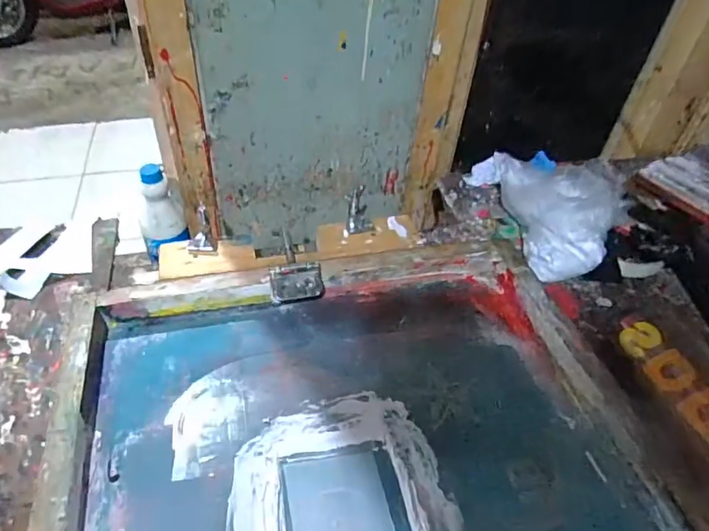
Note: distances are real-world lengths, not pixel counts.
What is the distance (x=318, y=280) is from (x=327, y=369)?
105 mm

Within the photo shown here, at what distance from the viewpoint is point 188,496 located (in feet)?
1.505

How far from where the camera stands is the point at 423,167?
0.804 m

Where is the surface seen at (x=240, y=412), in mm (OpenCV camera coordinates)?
(-118, 151, 518)

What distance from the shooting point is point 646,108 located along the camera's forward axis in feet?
2.996

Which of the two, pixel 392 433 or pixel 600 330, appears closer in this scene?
pixel 392 433

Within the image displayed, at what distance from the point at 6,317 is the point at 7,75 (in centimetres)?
213.1

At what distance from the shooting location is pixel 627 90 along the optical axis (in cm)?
90.6

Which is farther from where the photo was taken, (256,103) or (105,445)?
(256,103)

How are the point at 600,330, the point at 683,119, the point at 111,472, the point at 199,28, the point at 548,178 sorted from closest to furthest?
1. the point at 111,472
2. the point at 199,28
3. the point at 600,330
4. the point at 548,178
5. the point at 683,119

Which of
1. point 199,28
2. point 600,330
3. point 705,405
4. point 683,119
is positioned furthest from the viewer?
point 683,119

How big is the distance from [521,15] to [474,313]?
1.807 ft

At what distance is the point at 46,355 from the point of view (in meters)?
0.554

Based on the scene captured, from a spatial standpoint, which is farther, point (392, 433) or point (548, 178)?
point (548, 178)

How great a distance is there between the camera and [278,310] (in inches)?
24.72

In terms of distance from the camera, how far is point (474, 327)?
0.628 m

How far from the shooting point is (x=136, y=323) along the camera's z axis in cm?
59.3

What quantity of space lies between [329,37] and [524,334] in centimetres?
42.0

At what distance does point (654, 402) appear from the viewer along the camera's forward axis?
54.1 cm

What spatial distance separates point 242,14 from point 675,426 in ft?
2.014

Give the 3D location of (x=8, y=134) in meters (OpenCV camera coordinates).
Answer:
(-1.283, -0.486, 1.784)

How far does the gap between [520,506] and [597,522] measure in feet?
0.205

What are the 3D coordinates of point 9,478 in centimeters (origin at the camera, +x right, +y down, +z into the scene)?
(-33.1, 20.5, 45.9)
